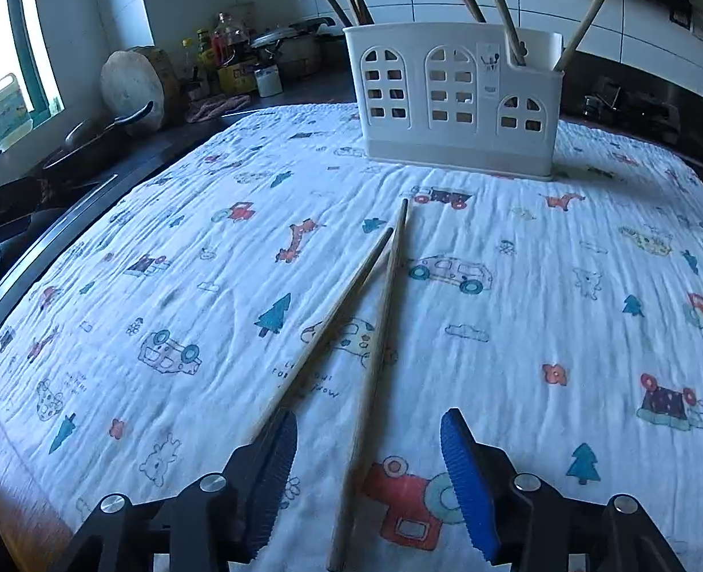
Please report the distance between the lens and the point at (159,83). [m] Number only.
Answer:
0.690
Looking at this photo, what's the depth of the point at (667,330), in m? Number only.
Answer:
0.144
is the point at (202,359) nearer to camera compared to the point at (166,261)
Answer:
Yes.
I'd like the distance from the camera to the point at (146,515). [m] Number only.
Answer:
0.060
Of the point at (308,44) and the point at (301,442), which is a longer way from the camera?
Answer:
point at (308,44)
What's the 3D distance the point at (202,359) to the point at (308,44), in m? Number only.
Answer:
1.087
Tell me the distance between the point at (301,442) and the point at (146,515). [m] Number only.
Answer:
0.083
